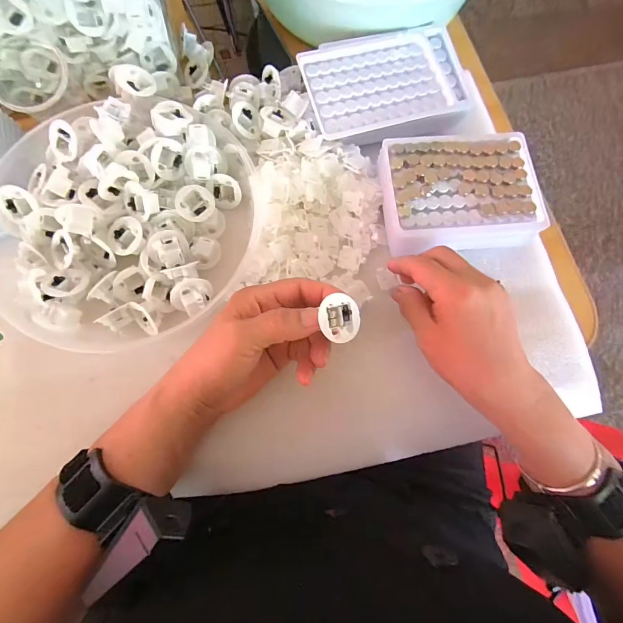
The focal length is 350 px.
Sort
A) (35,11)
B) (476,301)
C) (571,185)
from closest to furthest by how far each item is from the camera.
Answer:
(476,301) < (35,11) < (571,185)

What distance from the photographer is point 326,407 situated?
1.014 feet

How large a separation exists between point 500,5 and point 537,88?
0.46m

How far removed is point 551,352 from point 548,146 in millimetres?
1300

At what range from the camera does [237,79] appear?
0.35 meters

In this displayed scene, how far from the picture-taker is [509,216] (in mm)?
298

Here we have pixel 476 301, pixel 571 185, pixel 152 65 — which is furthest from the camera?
pixel 571 185

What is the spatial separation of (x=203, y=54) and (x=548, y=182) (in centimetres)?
125.0

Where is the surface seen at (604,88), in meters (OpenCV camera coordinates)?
(1.092, -0.832, 1.317)

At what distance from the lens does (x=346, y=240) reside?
330 mm

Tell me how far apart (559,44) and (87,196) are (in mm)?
2209

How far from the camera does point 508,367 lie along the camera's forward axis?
230 millimetres

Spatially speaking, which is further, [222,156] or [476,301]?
[222,156]

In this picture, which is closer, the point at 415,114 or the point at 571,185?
the point at 415,114

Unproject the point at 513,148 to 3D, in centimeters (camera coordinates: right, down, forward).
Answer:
(18.1, -14.6, 31.6)

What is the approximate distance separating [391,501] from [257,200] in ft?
1.11

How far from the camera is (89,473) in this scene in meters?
0.23

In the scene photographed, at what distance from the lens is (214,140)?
320mm

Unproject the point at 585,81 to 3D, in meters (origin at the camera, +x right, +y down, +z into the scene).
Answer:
(1.020, -0.855, 1.314)

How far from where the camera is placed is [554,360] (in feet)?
1.00

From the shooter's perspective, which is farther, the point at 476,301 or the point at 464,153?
the point at 464,153

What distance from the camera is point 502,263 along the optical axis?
326 millimetres

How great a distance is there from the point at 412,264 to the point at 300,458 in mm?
184
